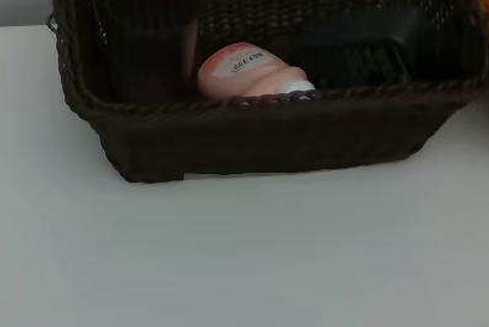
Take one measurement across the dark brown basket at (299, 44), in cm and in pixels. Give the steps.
Actual span ≈ 29.2 cm
Edge pixels: (60, 62), (485, 31)
Apparent span = √((485 - 60)² + (62 - 31)²) = 426 px
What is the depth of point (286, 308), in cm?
51.9
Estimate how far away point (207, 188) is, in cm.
57.4
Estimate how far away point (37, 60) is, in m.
0.65
